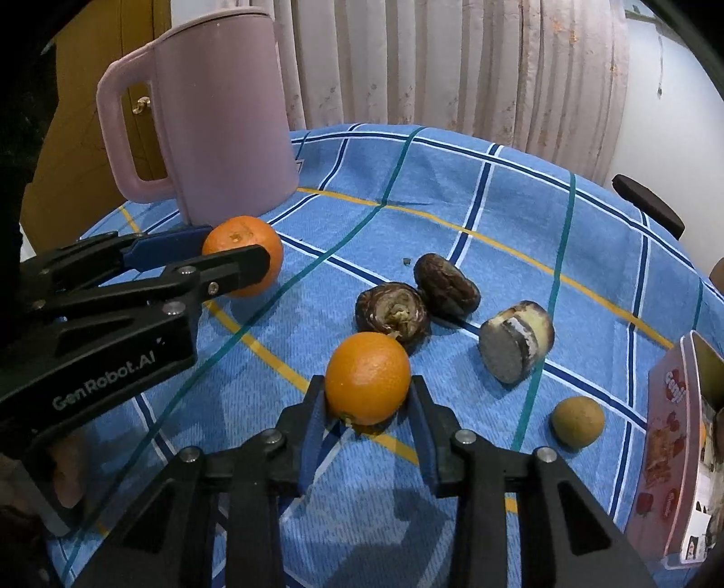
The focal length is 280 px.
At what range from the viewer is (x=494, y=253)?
0.181 meters

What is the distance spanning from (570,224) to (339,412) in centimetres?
20.9

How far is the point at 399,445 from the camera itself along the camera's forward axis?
0.110 metres

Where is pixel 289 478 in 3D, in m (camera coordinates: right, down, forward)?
(-0.020, 0.045, 0.063)

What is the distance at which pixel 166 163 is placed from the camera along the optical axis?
0.613ft

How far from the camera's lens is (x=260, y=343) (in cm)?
14.4

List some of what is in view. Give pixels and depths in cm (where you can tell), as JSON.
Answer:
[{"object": "small brown-green fruit", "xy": [578, 422], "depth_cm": 9.2}, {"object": "cut stub", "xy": [516, 342], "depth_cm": 10.9}, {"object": "small orange", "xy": [367, 378], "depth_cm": 10.0}, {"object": "pink tin", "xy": [669, 457]}]

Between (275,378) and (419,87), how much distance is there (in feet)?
3.502

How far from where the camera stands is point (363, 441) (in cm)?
11.1

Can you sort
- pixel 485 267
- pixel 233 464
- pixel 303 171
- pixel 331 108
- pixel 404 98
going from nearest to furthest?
pixel 233 464
pixel 485 267
pixel 303 171
pixel 331 108
pixel 404 98

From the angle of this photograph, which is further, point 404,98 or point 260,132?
point 404,98

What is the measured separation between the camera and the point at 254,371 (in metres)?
0.133

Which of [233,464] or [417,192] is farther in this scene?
[417,192]

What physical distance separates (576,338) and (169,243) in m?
0.243

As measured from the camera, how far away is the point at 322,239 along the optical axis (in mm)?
205

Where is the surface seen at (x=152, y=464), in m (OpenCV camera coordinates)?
(-0.108, 0.078, 0.094)

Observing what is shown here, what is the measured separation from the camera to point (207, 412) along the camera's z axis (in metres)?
0.116

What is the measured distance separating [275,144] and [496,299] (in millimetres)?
230
